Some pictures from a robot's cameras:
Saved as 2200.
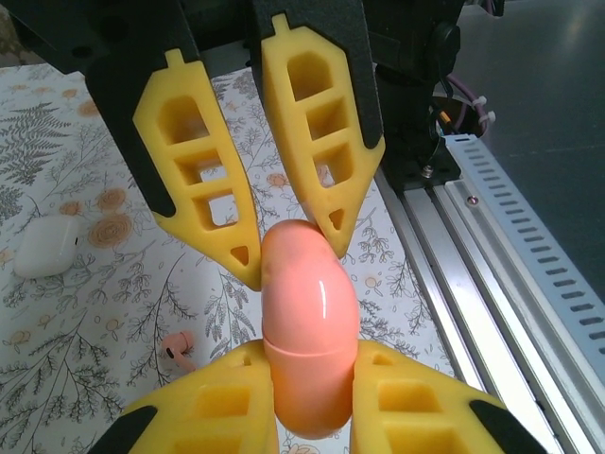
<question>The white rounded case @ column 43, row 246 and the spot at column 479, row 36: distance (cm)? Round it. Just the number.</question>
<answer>63</answer>
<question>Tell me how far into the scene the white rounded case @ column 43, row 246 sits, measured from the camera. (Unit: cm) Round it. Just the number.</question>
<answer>30</answer>
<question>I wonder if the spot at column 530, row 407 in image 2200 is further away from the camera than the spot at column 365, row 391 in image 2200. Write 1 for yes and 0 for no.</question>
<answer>1</answer>
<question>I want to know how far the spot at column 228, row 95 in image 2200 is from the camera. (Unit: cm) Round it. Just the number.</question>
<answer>47</answer>
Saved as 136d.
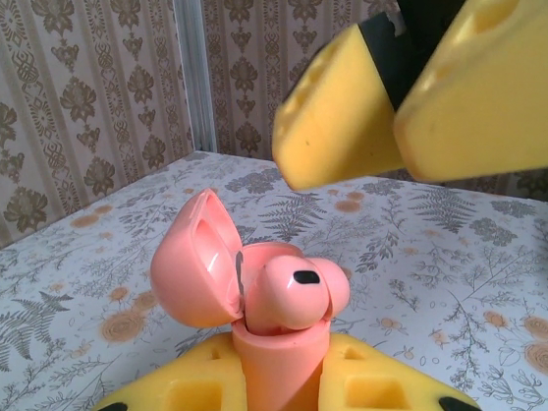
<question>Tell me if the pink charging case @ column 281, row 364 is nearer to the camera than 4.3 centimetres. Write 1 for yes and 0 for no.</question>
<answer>0</answer>
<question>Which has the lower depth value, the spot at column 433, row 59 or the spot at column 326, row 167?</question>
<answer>spot at column 433, row 59</answer>
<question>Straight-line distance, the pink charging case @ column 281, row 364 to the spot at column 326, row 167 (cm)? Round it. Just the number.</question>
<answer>7</answer>
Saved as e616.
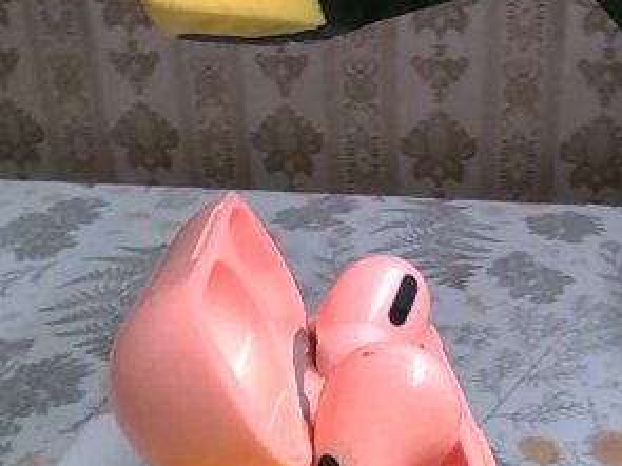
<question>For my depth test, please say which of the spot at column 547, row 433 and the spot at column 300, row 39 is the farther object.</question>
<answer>spot at column 547, row 433</answer>
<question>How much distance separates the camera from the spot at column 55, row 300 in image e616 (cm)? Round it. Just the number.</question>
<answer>57</answer>
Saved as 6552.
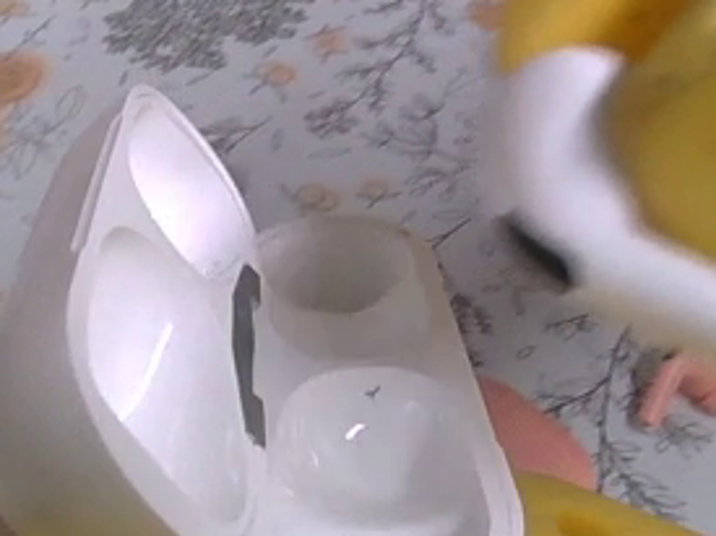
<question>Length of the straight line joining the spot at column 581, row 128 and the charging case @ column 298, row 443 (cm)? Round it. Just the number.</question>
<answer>3</answer>
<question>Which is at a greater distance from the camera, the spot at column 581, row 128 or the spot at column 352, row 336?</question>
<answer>spot at column 352, row 336</answer>
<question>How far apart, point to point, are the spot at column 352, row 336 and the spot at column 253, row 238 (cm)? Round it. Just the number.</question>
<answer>2</answer>
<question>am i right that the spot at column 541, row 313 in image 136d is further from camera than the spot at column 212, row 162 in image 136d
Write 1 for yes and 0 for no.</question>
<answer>0</answer>
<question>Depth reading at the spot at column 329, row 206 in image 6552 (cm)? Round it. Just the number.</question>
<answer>31</answer>
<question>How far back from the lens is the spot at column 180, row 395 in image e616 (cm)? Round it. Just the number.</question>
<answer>7</answer>
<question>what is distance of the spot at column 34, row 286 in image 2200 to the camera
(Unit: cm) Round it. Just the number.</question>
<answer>30</answer>
